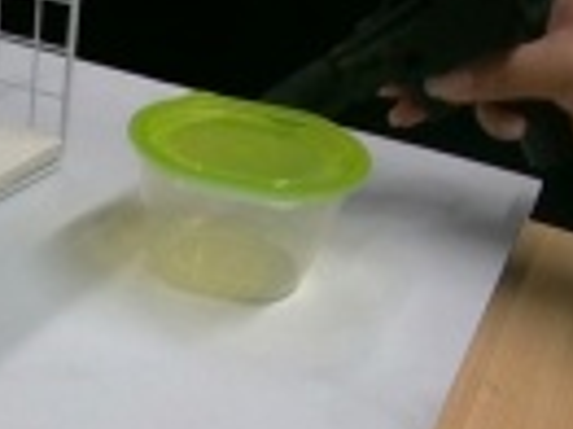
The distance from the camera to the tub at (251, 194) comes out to 38 cm.
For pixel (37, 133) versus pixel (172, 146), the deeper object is pixel (37, 133).
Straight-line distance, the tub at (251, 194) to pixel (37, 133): 18 cm.
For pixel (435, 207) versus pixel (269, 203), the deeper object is pixel (435, 207).
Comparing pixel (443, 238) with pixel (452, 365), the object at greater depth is pixel (443, 238).
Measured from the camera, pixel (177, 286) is 42 cm away.
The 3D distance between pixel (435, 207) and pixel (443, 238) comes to 4 cm.
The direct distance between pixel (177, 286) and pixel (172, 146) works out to 6 cm.
